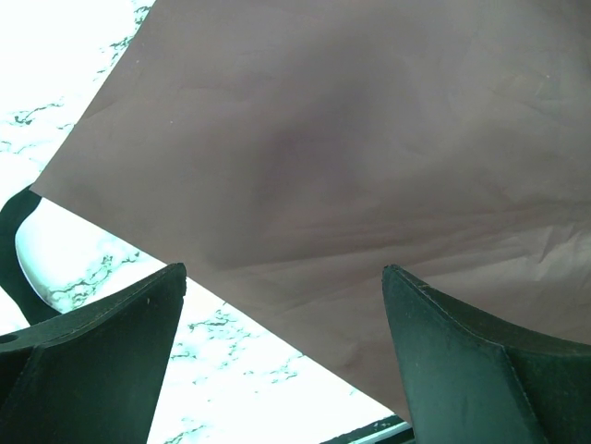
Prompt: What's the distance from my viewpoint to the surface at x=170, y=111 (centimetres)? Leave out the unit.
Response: 20.4

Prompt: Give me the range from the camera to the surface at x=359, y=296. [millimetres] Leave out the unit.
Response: 253

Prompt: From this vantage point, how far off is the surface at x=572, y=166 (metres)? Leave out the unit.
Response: 0.219

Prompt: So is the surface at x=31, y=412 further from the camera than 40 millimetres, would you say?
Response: Yes

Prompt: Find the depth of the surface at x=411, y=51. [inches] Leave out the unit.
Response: 7.7

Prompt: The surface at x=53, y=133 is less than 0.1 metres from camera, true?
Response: No

